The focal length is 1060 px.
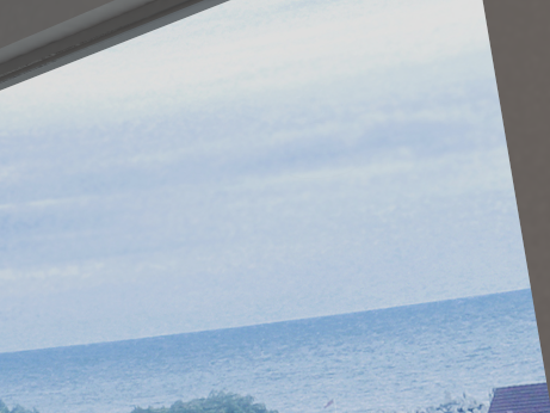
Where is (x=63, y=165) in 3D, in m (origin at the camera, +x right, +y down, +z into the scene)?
(-0.81, -0.16, 4.03)

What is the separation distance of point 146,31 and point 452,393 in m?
1.78

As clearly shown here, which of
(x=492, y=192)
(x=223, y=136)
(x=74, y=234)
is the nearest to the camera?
(x=492, y=192)

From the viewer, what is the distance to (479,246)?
3.09 meters

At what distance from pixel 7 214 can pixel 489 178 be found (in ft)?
6.47

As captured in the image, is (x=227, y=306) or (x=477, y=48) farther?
(x=227, y=306)

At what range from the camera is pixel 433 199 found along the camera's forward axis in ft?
10.5

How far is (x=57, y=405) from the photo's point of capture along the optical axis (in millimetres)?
3808

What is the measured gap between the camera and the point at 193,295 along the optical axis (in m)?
3.59

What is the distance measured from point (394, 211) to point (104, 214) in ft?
3.84

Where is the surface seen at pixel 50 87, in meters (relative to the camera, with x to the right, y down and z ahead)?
(-0.89, -0.47, 4.15)

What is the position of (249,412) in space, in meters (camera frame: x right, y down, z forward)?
(-0.08, 0.66, 3.38)

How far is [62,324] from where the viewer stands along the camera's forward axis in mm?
3875

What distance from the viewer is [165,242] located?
3.69 meters

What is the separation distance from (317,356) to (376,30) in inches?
41.5

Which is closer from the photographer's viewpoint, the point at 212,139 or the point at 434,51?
the point at 434,51

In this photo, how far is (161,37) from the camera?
12.8 feet

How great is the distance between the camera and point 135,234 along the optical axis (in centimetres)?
377

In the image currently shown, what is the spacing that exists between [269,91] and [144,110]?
1.76 feet

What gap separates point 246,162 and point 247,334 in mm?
581

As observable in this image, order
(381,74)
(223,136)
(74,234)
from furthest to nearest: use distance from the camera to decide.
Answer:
(74,234)
(223,136)
(381,74)

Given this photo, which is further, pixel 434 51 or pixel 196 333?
pixel 196 333

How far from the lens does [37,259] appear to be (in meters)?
4.00
